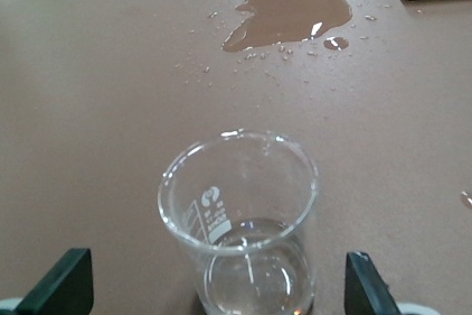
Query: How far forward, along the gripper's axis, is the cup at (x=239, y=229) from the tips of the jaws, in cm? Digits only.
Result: 2.2
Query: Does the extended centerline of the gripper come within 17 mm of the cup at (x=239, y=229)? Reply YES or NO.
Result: YES
